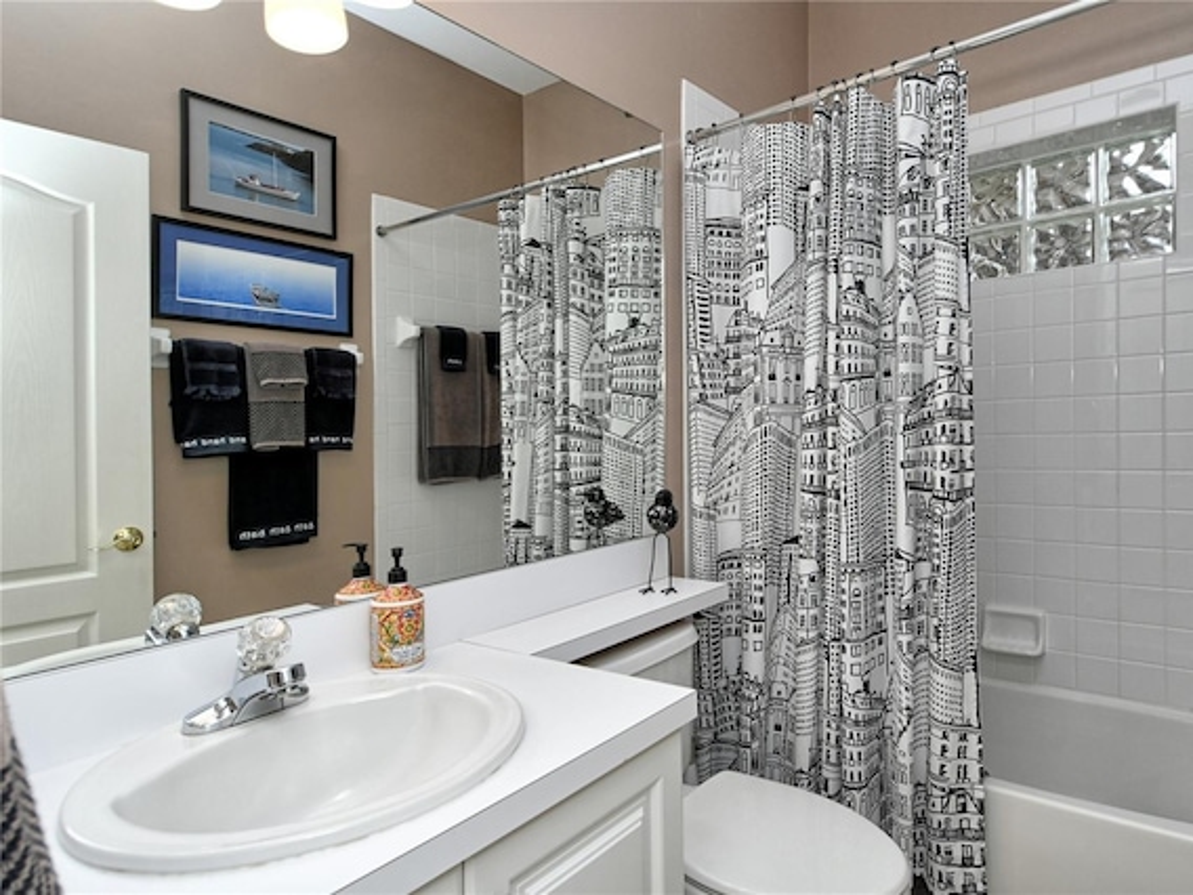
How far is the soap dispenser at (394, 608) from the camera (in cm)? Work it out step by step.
Endpoints: (398, 546), (397, 671)
Real size ≈ 20.1 cm
Apparent size = √((398 − 397)² + (671 − 546)²) = 125 px
Focal length ≈ 720 px
Depth = focal length × real size ÷ apparent size = 720 × 20.1 ÷ 125 = 115.8 cm
